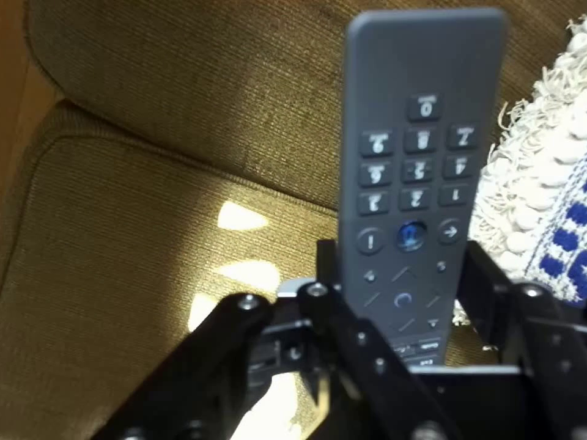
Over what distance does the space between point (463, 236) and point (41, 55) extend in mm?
389

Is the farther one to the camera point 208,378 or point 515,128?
point 515,128

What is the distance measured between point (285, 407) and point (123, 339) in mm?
204

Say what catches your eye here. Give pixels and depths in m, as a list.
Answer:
- sofa seat (96, 287): 0.464 m
- black remote control (419, 178): 0.133 m

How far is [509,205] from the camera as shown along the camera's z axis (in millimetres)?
364

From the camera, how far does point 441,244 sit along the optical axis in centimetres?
14.5

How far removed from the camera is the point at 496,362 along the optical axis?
0.53m

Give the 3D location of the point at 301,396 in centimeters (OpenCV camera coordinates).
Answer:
(0.9, 21.0, 53.1)

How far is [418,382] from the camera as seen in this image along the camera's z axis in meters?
0.08

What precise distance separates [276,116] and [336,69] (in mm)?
65

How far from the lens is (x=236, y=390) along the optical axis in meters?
0.11

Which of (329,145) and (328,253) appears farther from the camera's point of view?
(329,145)

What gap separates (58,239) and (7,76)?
629 mm

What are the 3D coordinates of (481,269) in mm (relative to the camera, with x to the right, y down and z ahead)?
(60, 16, 141)

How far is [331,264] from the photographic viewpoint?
0.470 feet

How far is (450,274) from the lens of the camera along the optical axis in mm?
151

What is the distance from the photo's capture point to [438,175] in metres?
0.13

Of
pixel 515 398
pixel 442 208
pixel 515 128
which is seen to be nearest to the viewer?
pixel 515 398
